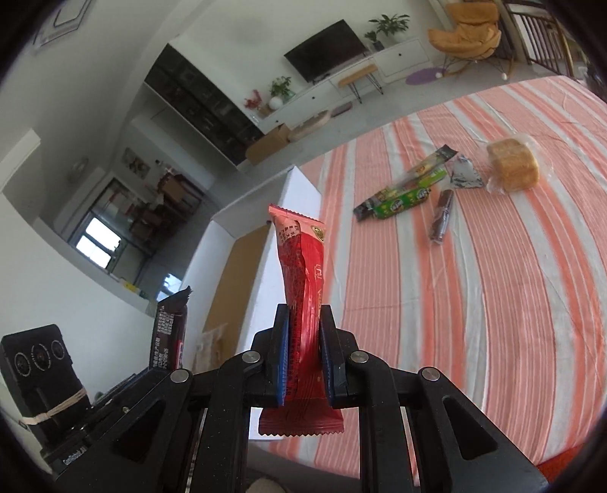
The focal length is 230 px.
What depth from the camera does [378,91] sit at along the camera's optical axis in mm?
2044

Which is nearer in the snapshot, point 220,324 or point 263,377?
point 263,377

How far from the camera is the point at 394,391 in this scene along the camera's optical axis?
59 mm

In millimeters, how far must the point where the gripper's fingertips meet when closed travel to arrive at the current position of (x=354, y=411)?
186

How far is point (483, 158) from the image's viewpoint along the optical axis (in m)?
0.283

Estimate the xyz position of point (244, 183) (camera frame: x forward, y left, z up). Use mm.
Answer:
(2915, 733, 869)

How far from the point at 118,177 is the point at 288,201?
5.739 metres

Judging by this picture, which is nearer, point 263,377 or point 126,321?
point 263,377

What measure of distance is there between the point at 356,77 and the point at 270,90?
1189mm

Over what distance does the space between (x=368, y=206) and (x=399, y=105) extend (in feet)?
5.994

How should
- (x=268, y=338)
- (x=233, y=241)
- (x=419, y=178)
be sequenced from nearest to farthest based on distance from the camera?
(x=268, y=338), (x=419, y=178), (x=233, y=241)

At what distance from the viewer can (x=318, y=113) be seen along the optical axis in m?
2.521

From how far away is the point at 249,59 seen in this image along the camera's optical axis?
217.0cm

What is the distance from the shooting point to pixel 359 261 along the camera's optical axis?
350 mm

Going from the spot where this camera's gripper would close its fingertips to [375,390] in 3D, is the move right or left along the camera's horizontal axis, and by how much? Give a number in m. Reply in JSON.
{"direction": "right", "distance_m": 0.022}

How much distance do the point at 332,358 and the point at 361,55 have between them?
2997 millimetres

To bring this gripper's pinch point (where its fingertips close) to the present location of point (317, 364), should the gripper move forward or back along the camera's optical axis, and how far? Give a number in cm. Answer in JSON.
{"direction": "back", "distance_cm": 3.4}

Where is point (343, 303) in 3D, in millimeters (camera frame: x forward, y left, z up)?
(325, -61, -76)

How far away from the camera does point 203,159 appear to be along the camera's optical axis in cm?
402.0

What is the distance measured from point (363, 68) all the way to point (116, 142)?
4.539m

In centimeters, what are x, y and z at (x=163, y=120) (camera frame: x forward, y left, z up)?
(332.2, 254.8, 243.1)

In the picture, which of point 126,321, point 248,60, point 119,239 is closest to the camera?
point 126,321

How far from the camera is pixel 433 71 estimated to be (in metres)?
1.551

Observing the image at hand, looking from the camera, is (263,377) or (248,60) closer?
(263,377)

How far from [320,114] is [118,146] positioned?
4.047 meters

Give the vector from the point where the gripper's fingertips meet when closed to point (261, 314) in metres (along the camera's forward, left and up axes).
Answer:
(0.158, 0.051, -0.045)

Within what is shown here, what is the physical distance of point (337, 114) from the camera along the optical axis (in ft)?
7.443
